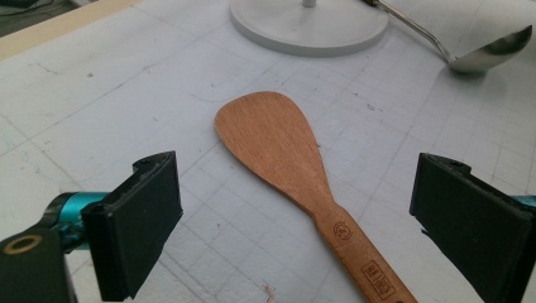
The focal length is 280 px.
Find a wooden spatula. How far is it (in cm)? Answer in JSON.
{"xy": [263, 129], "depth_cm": 23.2}
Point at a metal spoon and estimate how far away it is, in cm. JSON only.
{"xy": [484, 58], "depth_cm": 26.7}
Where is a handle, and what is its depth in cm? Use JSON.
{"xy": [377, 280], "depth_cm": 16.1}
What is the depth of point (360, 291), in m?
0.160
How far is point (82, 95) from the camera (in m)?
0.262
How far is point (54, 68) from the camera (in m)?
0.284
